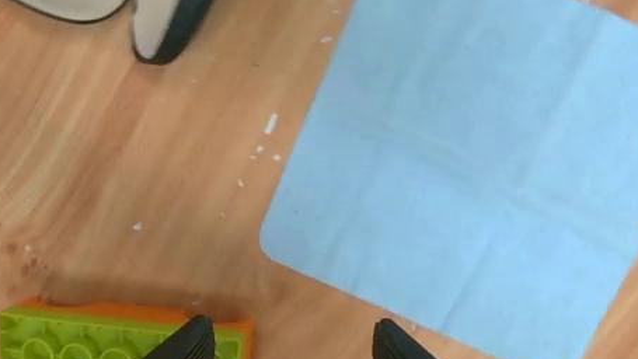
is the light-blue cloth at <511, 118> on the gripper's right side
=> Yes.
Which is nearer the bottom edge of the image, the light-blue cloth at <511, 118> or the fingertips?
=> The fingertips.
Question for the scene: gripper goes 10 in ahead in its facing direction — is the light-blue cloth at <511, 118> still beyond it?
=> No.
